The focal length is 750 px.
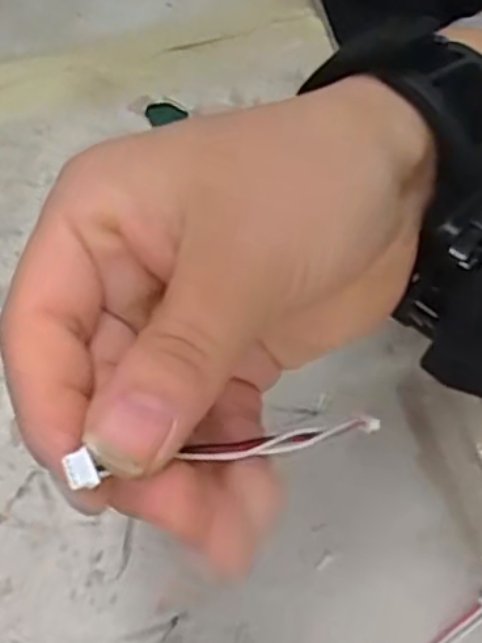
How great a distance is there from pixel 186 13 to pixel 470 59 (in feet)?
0.762

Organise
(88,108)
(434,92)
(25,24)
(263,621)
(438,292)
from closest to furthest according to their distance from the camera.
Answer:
(434,92) < (438,292) < (263,621) < (88,108) < (25,24)

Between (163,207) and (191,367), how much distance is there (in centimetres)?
3.4

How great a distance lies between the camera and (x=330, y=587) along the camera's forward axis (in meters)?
0.249

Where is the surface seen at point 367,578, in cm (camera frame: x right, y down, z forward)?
(3.9, 7.8, 24.9)

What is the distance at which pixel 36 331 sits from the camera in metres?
0.146

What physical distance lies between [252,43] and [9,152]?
13.1cm

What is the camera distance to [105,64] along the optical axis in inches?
14.31

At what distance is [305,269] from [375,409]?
0.453 ft

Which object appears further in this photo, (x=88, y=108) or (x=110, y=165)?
(x=88, y=108)

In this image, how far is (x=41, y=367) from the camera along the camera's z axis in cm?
14.3

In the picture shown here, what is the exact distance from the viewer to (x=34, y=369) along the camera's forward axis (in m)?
0.143

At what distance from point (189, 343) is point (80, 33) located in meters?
0.292

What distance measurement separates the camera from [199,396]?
142mm

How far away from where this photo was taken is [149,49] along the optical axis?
37.2 centimetres

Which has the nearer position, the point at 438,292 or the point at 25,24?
the point at 438,292

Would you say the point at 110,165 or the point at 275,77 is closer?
the point at 110,165

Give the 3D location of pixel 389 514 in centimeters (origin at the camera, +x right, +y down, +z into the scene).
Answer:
(4.8, 6.1, 25.9)

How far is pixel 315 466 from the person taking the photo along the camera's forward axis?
0.267 m

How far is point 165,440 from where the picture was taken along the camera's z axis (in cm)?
13.8

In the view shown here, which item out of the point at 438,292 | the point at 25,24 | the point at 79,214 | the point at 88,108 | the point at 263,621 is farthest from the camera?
the point at 25,24

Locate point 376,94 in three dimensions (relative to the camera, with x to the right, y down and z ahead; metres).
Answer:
(0.032, -0.054, 0.175)
